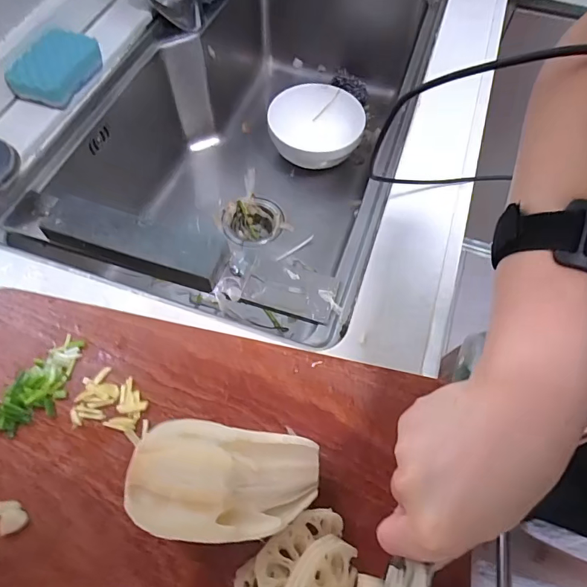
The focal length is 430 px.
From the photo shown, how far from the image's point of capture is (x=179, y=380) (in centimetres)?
36.1

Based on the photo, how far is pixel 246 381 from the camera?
0.362 metres

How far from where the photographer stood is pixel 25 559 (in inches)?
11.54

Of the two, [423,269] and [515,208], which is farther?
[423,269]

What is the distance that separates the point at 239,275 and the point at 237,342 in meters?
0.114

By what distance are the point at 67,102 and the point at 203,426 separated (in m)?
0.490

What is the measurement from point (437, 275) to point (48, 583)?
41.0 centimetres

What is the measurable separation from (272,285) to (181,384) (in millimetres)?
155

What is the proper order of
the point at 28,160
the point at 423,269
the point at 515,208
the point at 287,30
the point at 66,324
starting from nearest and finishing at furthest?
the point at 515,208 < the point at 66,324 < the point at 423,269 < the point at 28,160 < the point at 287,30

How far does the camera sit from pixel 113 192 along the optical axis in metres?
0.825

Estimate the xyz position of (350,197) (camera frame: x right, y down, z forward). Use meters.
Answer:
(0.108, -0.182, 0.817)

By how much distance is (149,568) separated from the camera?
0.293 metres

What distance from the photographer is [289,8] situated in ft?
2.908

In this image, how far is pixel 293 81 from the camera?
3.198 feet

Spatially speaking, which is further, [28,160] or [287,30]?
[287,30]

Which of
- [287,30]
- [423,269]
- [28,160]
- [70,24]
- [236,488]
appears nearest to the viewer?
[236,488]

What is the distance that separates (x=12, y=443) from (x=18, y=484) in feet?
0.107

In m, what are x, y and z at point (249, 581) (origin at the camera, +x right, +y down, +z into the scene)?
(-0.029, 0.192, 0.289)

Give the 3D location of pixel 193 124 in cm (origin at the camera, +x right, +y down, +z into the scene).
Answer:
(-18.9, -32.0, 82.0)

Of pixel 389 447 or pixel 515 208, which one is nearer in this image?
pixel 515 208

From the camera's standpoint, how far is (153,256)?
0.452m

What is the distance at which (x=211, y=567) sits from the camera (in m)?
0.296

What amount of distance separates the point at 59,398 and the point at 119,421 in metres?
0.056
